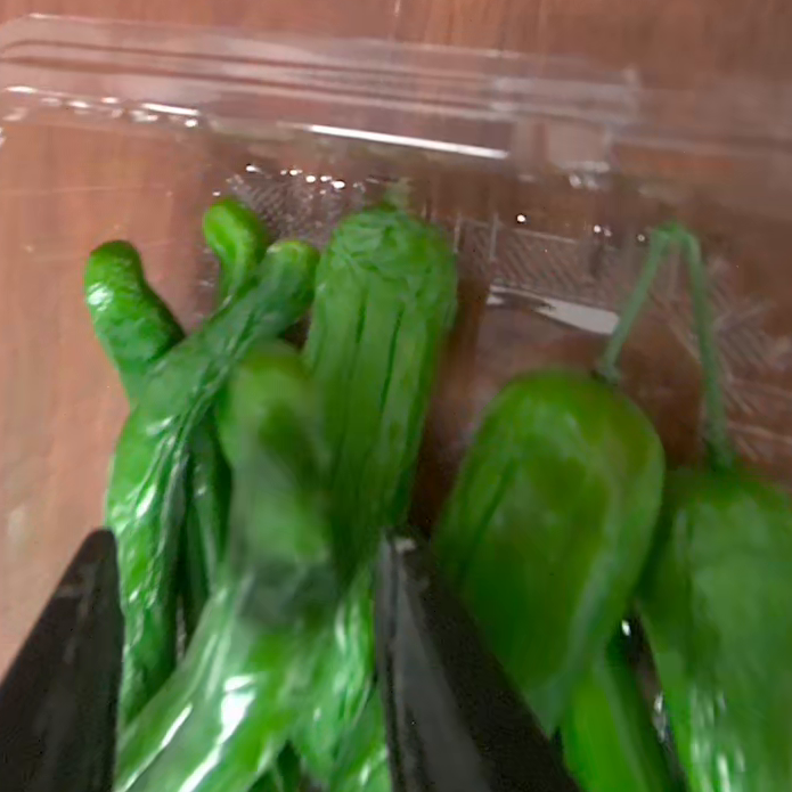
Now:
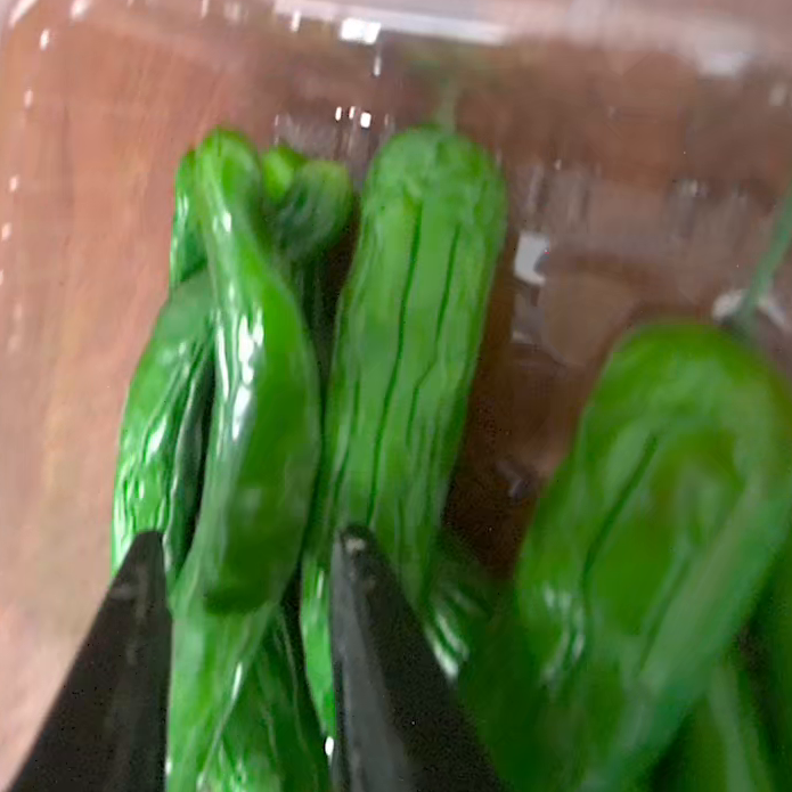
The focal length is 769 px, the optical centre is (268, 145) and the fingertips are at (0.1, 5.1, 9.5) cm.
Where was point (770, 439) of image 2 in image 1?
[616, 473]
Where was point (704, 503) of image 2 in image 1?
[547, 531]
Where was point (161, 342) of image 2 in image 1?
[142, 417]
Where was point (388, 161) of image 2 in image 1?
[337, 246]
